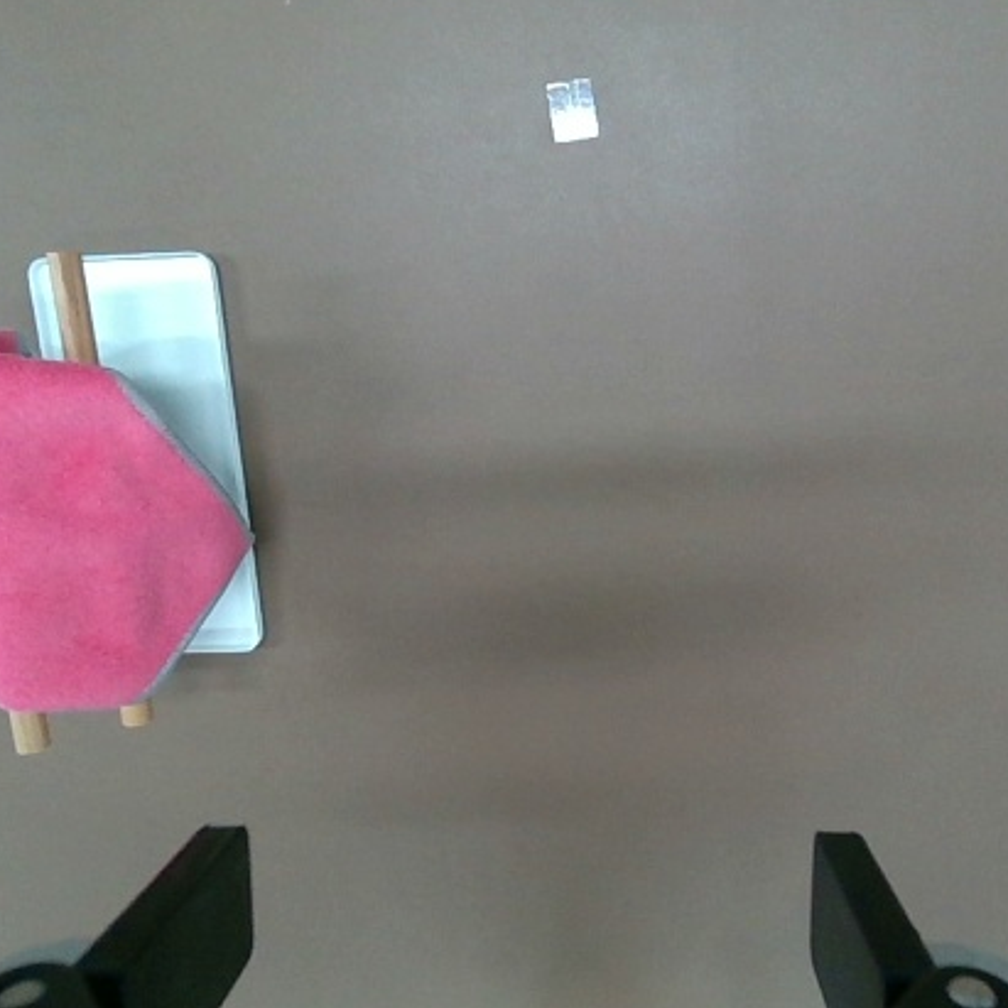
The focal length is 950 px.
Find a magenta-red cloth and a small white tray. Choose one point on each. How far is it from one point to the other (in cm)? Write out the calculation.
Magenta-red cloth: pixel (101, 540), depth ≈ 46.0 cm
Small white tray: pixel (155, 305), depth ≈ 53.3 cm
Offset across the image ≈ 12.9 cm
Depth offset = 53.3 − 46.0 = 7.3 cm
Straight-line distance = √(offset across the image² + depth offset²) = √(12.9² + 7.3²) = 14.8 cm
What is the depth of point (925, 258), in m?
0.522
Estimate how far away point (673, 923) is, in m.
0.630
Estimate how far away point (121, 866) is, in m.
0.631
